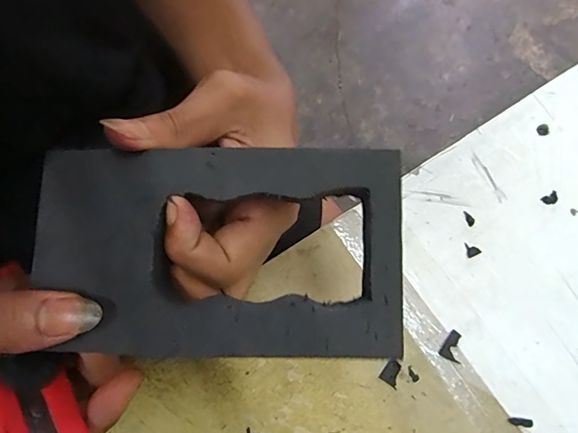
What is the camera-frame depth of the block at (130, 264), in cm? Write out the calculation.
Edge pixels: (33, 253), (401, 253)
Physical size parallel to the image plane: about 14.0 cm
Size in the image = 401 - 33 = 368 px
Focal length: about 440 px
Depth = focal length * physical size / size in the image = 440 * 14.0 / 368 = 16.7 cm
